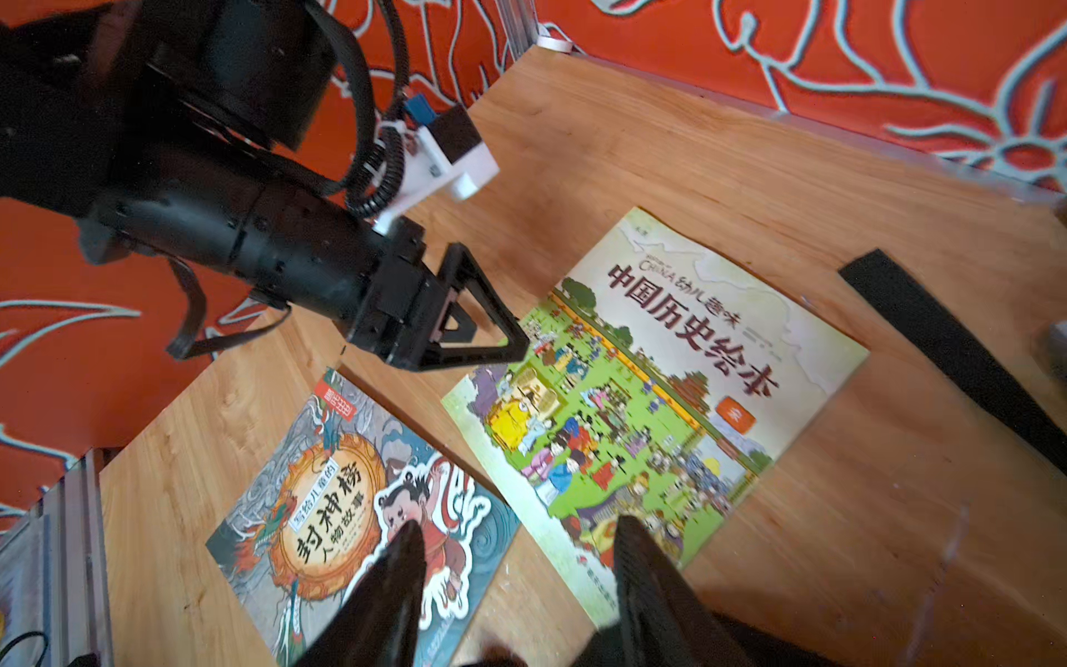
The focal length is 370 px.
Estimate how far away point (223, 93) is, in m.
0.16
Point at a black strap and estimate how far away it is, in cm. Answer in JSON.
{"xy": [876, 276], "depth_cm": 25.2}
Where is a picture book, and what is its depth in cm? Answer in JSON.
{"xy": [676, 373], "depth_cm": 26.4}
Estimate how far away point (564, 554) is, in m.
0.24
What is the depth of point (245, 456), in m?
0.37
